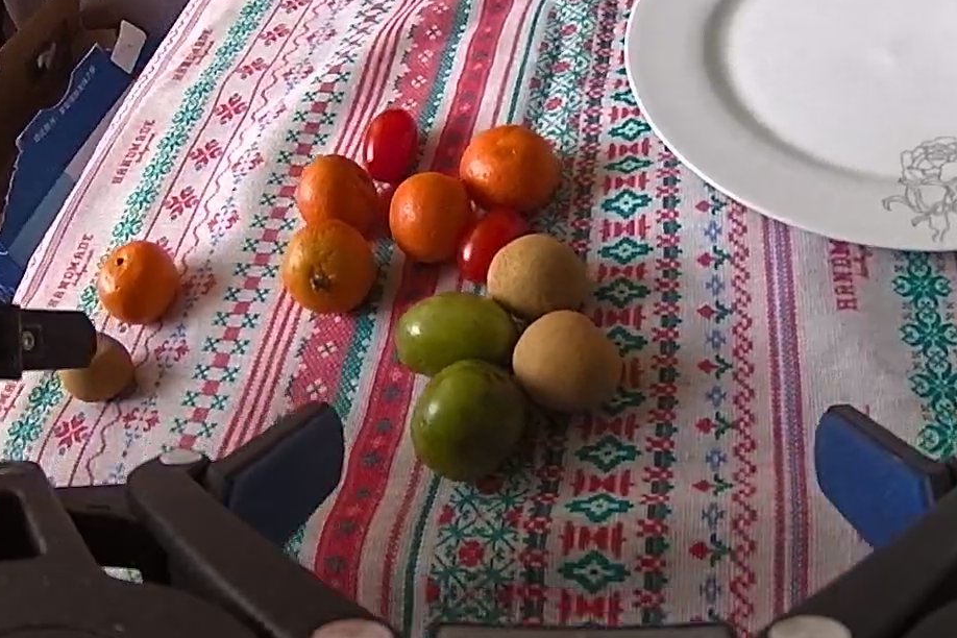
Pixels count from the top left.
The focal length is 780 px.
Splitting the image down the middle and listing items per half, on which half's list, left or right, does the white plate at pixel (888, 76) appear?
right

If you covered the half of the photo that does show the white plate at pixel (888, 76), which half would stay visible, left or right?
left

